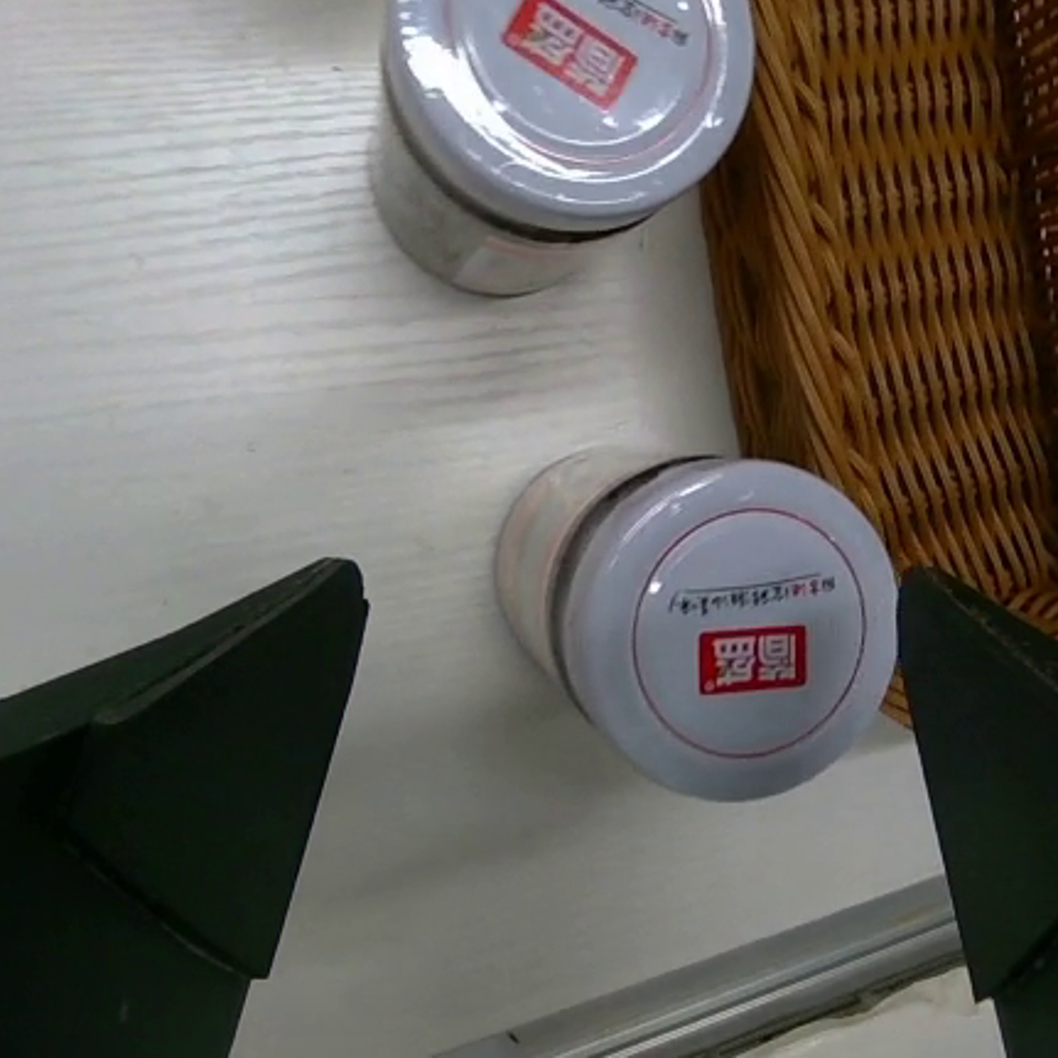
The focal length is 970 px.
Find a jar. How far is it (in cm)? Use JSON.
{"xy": [570, 33], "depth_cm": 15.4}
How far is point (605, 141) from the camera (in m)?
0.156
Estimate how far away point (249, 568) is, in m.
0.230
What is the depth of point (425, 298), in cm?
24.0
